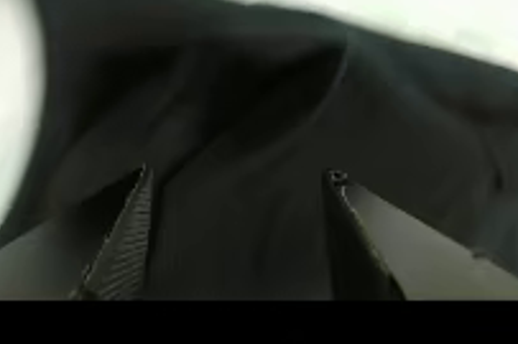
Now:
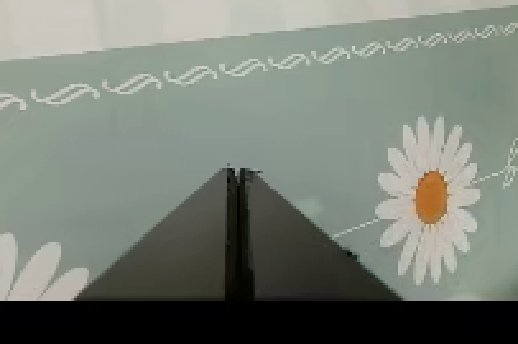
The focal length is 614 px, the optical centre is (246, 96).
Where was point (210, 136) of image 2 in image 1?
out of view
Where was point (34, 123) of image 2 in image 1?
out of view
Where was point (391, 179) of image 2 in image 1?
out of view
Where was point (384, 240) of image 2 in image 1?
out of view
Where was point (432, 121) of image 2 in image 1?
out of view
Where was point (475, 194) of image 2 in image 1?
out of view
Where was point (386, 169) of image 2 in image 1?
out of view
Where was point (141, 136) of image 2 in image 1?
out of view
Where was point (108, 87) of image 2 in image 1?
out of view
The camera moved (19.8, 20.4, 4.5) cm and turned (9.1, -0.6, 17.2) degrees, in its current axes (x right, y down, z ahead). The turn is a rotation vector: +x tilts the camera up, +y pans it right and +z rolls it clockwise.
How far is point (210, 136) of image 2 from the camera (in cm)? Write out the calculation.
Match in image 1: out of view, so can't triangulate
Estimated depth: about 33.5 cm
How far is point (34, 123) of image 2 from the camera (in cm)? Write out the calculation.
Match in image 1: out of view, so can't triangulate
Estimated depth: about 27.8 cm
